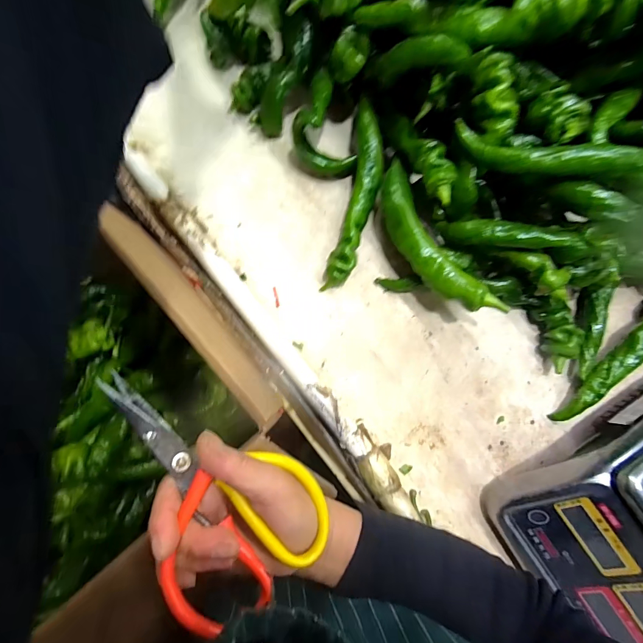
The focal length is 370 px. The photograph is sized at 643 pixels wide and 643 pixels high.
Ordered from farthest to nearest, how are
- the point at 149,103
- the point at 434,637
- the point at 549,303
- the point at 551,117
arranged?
1. the point at 149,103
2. the point at 549,303
3. the point at 551,117
4. the point at 434,637

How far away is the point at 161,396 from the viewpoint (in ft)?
1.557

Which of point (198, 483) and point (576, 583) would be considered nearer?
point (198, 483)

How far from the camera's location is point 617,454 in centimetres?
32.5

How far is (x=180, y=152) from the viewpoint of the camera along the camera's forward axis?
46.5 cm

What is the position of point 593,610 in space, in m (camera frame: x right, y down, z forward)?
(0.256, 0.272, 0.345)

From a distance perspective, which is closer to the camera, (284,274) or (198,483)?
(198,483)

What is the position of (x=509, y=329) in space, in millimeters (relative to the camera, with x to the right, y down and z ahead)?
(220, 10, 429)

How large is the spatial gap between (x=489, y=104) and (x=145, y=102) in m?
0.406

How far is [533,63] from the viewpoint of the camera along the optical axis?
353 millimetres

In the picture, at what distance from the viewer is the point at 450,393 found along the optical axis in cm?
42.5

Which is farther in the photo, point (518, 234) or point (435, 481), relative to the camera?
point (435, 481)

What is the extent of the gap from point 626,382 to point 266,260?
44.7 centimetres

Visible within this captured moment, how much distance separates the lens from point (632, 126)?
363 mm

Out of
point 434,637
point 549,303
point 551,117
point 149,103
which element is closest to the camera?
point 434,637

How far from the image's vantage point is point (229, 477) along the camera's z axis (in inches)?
8.37

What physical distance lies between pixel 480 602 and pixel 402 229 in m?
0.328

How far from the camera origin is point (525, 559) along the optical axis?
1.207 feet

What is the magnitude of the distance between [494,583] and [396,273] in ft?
1.008

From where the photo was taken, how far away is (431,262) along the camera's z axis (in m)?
0.381

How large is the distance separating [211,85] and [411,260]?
35.3cm

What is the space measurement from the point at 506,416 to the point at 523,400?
2.8 centimetres

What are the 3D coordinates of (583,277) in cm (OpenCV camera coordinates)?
(27.8, -4.6, 39.0)
